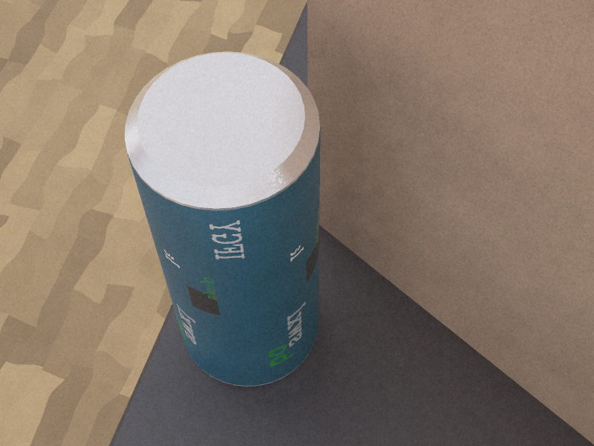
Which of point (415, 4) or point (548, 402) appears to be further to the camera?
point (548, 402)

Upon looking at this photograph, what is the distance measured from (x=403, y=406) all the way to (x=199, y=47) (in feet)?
3.27

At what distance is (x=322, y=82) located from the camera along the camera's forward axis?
30.1 centimetres

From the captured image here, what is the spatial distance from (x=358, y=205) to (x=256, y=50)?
3.137ft

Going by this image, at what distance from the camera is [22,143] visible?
1.19 meters

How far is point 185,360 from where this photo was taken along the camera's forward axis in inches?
13.79

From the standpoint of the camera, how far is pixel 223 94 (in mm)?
246

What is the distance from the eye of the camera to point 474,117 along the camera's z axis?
253 millimetres

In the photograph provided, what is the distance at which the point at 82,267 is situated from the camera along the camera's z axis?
1.09 m

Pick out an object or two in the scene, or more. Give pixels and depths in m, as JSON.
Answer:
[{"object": "can", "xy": [233, 209], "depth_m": 0.233}]

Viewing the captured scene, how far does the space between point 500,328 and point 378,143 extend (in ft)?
0.27

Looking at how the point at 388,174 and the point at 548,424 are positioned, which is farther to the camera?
the point at 548,424

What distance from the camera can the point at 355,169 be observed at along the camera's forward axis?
324mm

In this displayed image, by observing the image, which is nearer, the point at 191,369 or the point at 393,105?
the point at 393,105

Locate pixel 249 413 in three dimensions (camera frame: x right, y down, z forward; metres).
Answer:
(-0.018, 0.071, 0.339)

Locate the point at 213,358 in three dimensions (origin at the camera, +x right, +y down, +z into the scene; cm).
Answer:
(-3.0, 4.8, 32.3)

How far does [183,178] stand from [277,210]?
0.03m

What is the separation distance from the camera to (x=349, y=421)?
0.34 meters
